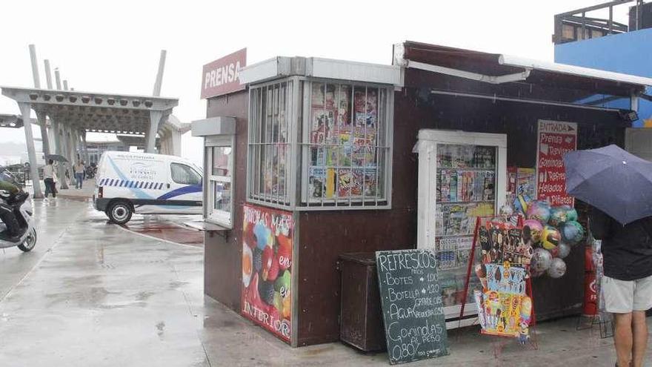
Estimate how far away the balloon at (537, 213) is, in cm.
594.1
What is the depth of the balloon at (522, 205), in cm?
613.3
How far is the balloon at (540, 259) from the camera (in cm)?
575.8
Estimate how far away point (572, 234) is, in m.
6.01
